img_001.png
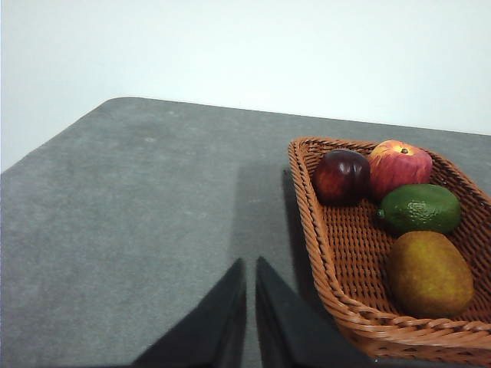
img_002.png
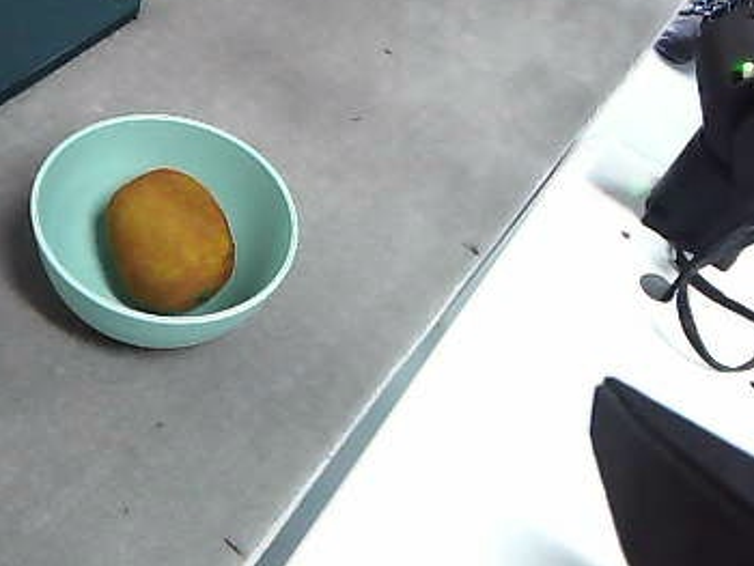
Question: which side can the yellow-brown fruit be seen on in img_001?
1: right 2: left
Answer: 1

